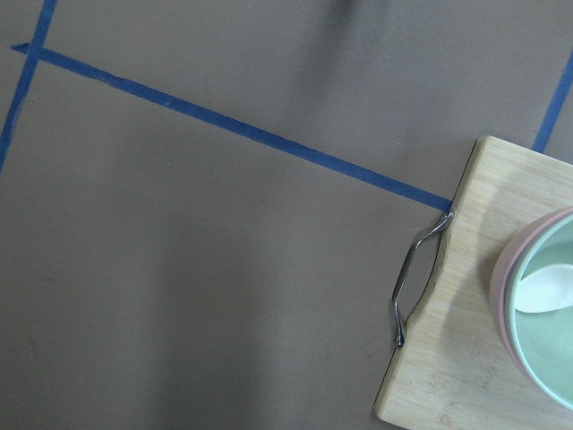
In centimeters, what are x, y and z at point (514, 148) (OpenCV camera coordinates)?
(17.1, -4.9, 31.3)

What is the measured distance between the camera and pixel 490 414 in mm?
329

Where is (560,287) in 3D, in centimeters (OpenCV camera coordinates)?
(18.9, 5.1, 28.6)

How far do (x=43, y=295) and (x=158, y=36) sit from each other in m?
0.229

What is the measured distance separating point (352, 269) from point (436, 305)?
70mm

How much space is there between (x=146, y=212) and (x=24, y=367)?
168 millimetres

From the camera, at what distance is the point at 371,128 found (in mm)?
328

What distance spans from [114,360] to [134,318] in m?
0.040

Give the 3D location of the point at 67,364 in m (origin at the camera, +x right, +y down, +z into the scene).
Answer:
(-0.183, 0.125, 0.344)

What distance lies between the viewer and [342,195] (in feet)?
1.088

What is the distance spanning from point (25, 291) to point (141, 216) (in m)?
0.116

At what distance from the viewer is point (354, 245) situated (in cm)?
33.4

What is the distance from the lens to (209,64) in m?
0.325

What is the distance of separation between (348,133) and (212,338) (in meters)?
0.200

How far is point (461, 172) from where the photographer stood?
32.9cm

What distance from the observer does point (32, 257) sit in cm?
33.8

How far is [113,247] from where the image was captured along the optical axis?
0.336 m

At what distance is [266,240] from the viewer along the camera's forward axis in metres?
0.335
